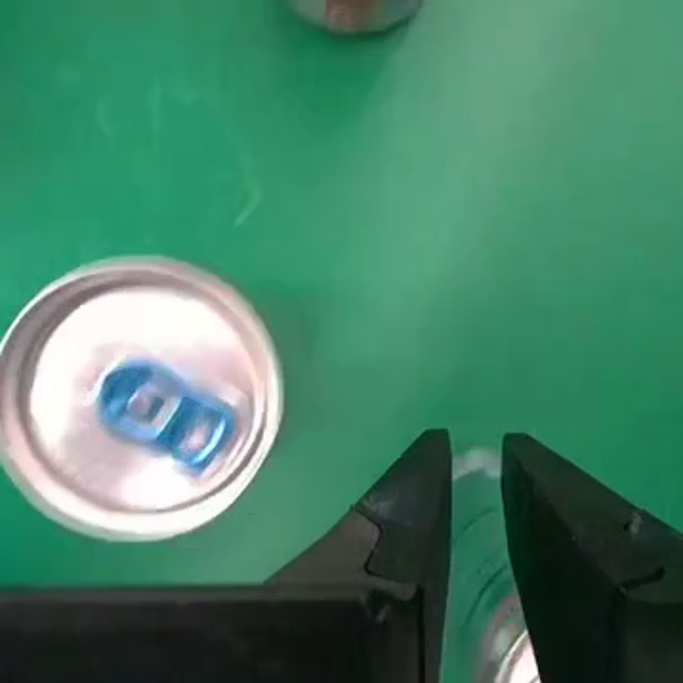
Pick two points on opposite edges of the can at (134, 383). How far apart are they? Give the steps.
True size ≈ 5.2 cm
Endpoints: (134, 258), (134, 538)
Apparent size = 538 − 258 = 280 px
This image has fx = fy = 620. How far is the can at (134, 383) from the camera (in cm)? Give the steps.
Depth = focal length × true size ÷ apparent size = 620 × 5.2 ÷ 280 = 11.5 cm
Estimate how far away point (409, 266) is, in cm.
25.4
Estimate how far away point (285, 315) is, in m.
0.248
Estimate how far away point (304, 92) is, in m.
0.242
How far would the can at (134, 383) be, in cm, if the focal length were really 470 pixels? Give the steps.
Depth = focal length × true size ÷ apparent size = 470 × 5.2 ÷ 280 = 8.7 cm
